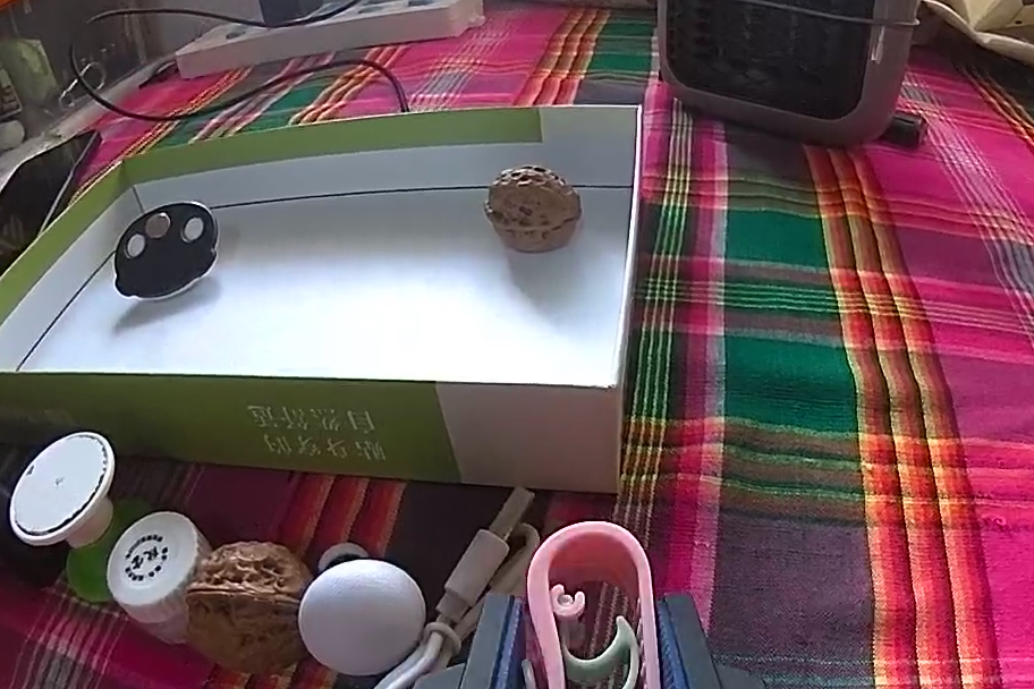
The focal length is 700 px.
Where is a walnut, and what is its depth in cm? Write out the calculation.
Position in the image: (535, 210)
Opposite edges: (485, 209), (581, 209)
Size in the image = 581 - 485 = 96 px
True size ~ 3.1 cm
Distance = focal length * true size / size in the image = 700 * 3.1 / 96 = 22.6 cm
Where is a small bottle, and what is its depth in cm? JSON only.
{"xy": [155, 559], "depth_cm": 13.6}
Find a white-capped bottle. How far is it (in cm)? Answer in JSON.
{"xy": [61, 474], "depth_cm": 13.7}
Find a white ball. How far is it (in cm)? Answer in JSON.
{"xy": [362, 601], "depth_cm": 12.5}
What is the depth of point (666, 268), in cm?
22.4
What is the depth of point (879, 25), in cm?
22.5
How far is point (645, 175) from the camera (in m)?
0.27
